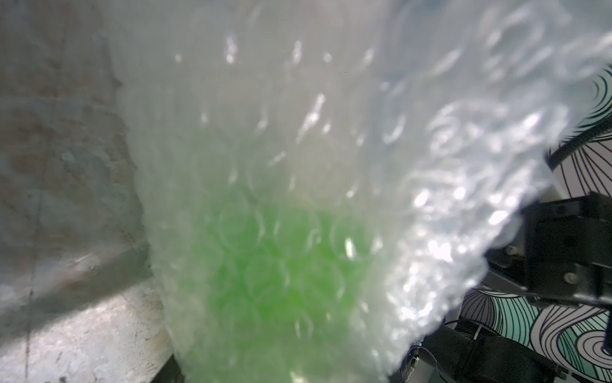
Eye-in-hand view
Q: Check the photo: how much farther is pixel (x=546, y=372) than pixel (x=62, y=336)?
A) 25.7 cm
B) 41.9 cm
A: A)
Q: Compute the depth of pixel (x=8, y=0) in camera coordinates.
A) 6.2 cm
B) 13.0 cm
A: A)
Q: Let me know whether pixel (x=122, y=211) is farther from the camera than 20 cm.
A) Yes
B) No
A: B)
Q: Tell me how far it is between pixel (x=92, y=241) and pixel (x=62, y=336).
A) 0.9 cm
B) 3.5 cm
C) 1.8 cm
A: B)
